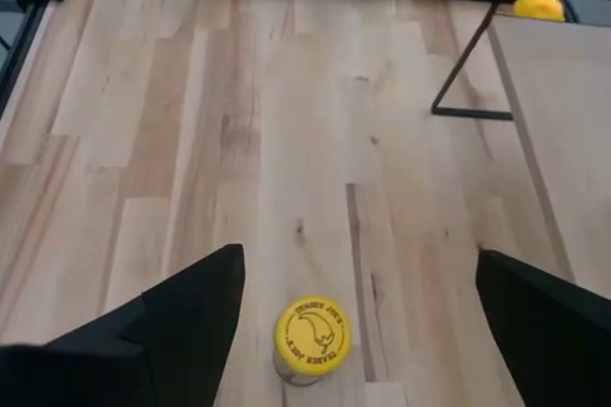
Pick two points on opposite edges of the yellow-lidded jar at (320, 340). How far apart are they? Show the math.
Physical span: about 4.7 cm
Edges: (274, 340), (349, 340)
Span in pixels = 349 - 274 = 75 px
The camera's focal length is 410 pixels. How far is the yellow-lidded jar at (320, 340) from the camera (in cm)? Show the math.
Distance = focal length * physical span / span in pixels = 410 * 4.7 / 75 = 25.7 cm
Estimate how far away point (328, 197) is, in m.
0.43
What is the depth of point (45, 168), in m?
0.40
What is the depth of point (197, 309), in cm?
7.5
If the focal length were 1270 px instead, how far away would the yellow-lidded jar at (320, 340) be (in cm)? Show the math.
Distance = focal length * physical span / span in pixels = 1270 * 4.7 / 75 = 79.6 cm
